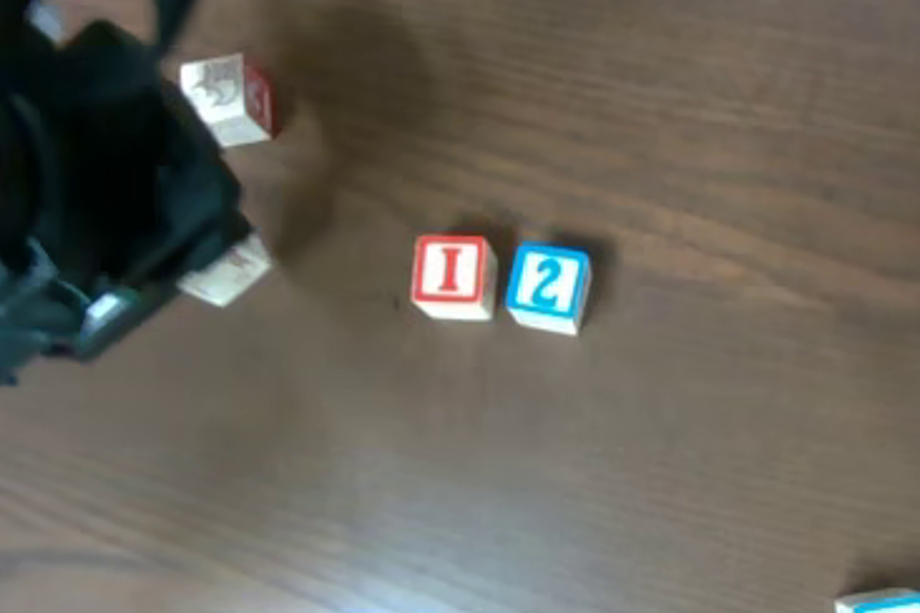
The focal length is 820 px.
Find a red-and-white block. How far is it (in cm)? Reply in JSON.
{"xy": [453, 265], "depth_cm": 34.7}
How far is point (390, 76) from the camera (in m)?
0.395
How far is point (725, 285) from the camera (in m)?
0.364
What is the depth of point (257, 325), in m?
0.387
